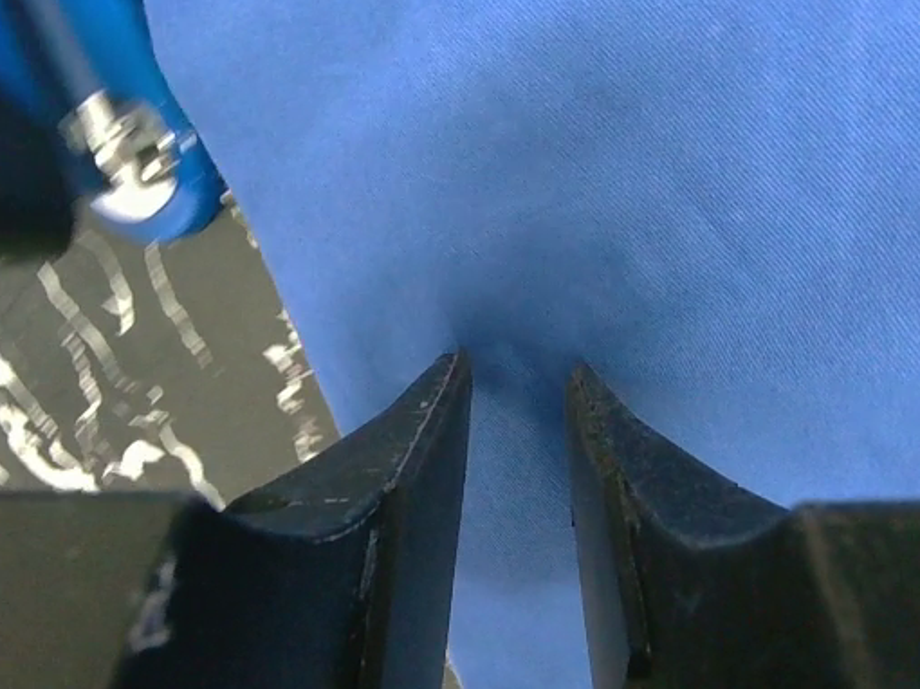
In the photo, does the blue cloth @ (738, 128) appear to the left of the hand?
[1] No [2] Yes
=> 1
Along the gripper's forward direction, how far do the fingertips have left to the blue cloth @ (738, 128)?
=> 0.8 in
